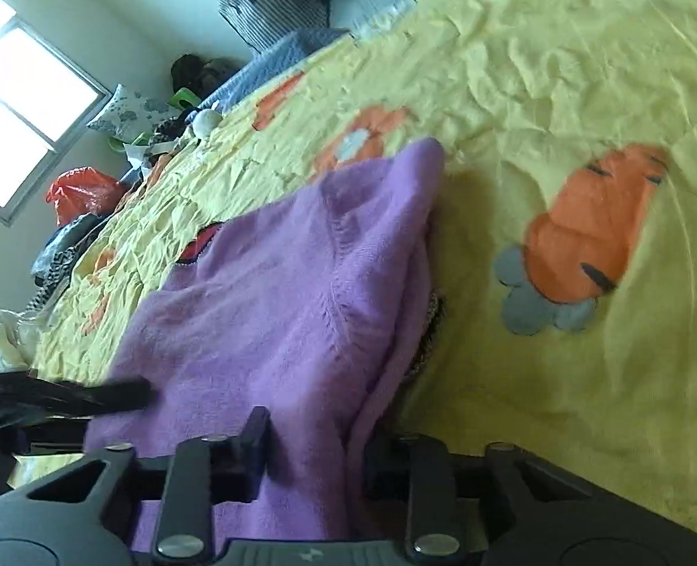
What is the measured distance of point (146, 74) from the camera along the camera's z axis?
8.290 ft

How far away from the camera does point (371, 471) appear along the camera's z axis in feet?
0.28

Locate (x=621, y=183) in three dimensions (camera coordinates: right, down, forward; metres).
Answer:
(0.104, -0.039, 0.139)

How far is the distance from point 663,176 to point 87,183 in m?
1.78

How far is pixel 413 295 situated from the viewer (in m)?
0.15

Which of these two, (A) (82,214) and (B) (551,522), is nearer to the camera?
(B) (551,522)

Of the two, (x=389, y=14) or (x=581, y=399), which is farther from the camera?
(x=389, y=14)

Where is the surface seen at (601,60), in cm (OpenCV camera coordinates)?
(13.9, -12.2, 18.5)

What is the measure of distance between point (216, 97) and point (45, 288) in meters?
0.72

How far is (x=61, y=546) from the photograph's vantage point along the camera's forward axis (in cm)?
4.4

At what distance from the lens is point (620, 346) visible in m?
0.11

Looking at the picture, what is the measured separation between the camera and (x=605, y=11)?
206 mm

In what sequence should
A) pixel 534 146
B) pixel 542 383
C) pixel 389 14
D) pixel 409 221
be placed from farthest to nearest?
pixel 389 14, pixel 534 146, pixel 409 221, pixel 542 383

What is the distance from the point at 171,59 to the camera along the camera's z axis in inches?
104.88

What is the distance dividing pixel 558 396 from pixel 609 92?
0.498ft

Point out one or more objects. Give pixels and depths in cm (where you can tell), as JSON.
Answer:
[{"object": "sweater", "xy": [275, 299]}, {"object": "red bag", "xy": [81, 194], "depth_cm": 144.4}, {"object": "bedspread", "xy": [577, 71], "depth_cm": 19.4}]

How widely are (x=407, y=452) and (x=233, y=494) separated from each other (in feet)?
0.13

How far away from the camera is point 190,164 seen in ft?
2.26
